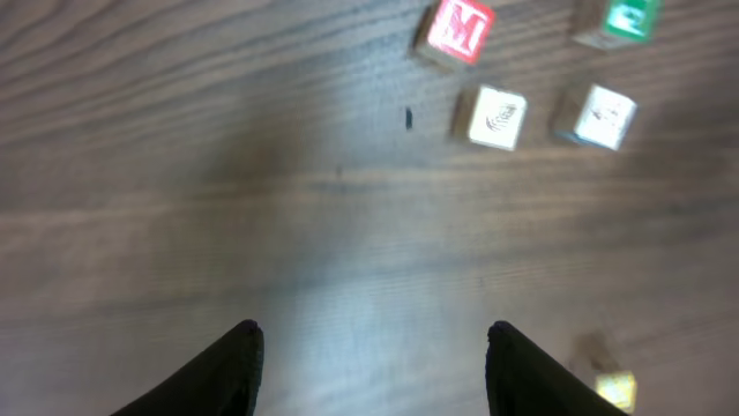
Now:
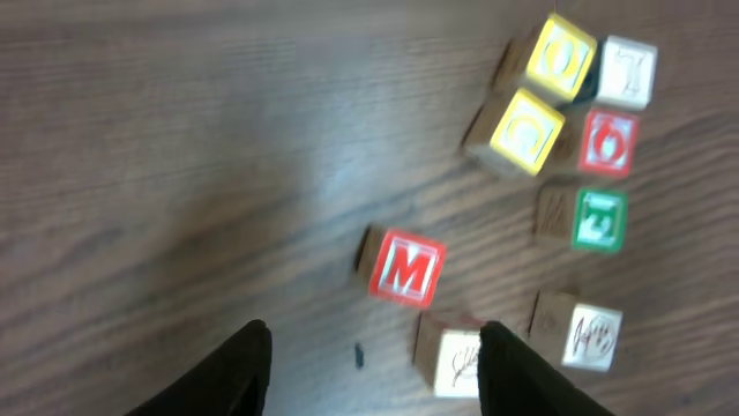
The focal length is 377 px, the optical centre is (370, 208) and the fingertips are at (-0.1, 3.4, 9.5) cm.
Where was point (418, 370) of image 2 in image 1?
[455, 136]
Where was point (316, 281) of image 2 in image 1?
[381, 48]
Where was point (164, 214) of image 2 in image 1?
out of view
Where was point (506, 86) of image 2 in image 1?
out of view
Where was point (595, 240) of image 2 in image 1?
[626, 27]
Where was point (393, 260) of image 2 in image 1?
[449, 16]
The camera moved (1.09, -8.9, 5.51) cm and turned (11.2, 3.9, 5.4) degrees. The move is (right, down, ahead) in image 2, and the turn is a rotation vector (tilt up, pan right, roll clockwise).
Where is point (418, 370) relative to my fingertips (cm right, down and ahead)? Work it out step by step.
Same point in image 1: (455, 136)
Lens distortion: small
With the camera's turn undone = (455, 136) rotated by (-11.2, -3.9, -5.4) degrees = (424, 205)
Parallax in y = 205 - 370 = -165 px
Pixels from centre = 205 - 208 = -3 px
Depth = (focal length * move down - pixels from centre * move ahead) / parallax = (377 * (-8.9) - (-3) * 5.51) / (-165) = (-3355.3 - (-16.53)) / (-165) = -3338.77 / (-165) = 20.2 cm
Right of the camera = (x - centre x) * depth / focal length = (418 - 370) * 20.2 / 377 = 2.6 cm
Down from the camera = (y - centre y) * depth / focal length = (370 - 208) * 20.2 / 377 = 8.7 cm
From the fingertips = (right, down, depth) - fingertips = (2.6, 8.7, 20.2) - (-0.1, 3.4, 9.5) = (2.7, 5.3, 10.7) cm
Is that point where the fingertips would close? no
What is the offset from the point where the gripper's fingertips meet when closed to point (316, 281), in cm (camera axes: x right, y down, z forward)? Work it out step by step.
Same point in image 1: (381, 48)
Lens distortion: small
With the camera's turn undone = (381, 48) rotated by (-11.2, -3.9, -5.4) degrees = (345, 130)
Parallax in y = 130 - 281 = -151 px
Pixels from centre = 130 - 208 = -78 px
Depth = (focal length * move down - pixels from centre * move ahead) / parallax = (377 * (-8.9) - (-78) * 5.51) / (-151) = (-3355.3 - (-429.78)) / (-151) = -2925.52 / (-151) = 19.4 cm
Right of the camera = (x - centre x) * depth / focal length = (316 - 370) * 19.4 / 377 = -2.8 cm
Down from the camera = (y - centre y) * depth / focal length = (281 - 208) * 19.4 / 377 = 3.8 cm
From the fingertips = (right, down, depth) - fingertips = (-2.8, 3.8, 19.4) - (-0.1, 3.4, 9.5) = (-2.7, 0.4, 9.9) cm
Is that point where the fingertips would close? no
